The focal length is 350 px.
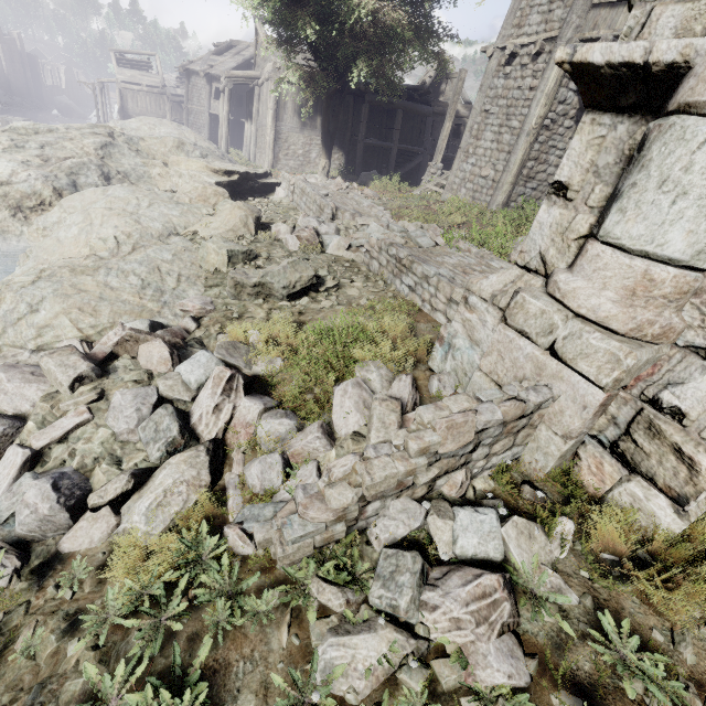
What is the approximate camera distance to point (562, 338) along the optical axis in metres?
2.51

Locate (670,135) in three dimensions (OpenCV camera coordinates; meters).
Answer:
(1.83, -1.25, 2.03)

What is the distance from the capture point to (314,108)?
22.0 m

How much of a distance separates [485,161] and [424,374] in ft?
36.0

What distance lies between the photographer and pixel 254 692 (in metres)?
1.77

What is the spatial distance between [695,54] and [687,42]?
9 cm

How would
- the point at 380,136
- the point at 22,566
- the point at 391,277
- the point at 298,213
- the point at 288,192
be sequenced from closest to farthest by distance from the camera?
the point at 22,566 → the point at 391,277 → the point at 298,213 → the point at 288,192 → the point at 380,136

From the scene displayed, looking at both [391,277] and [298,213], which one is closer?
[391,277]

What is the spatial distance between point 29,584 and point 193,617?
1.46 m

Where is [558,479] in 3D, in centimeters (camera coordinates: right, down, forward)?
(160, 98, 274)

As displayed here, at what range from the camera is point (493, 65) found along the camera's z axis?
1148cm

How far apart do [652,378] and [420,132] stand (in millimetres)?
27790

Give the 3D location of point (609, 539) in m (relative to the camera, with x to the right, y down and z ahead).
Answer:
(1.70, 1.24, 2.34)

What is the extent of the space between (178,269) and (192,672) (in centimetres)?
560

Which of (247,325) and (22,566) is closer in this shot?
(22,566)

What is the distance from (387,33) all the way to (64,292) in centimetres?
1429

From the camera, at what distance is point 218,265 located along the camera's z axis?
615 cm

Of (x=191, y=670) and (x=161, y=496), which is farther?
(x=161, y=496)

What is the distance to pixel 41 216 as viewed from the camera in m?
8.94

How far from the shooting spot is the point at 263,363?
13.0 ft

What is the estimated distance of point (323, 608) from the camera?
2.07 m

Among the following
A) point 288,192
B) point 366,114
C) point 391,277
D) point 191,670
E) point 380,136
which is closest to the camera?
point 191,670

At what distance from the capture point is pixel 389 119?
23.9 meters
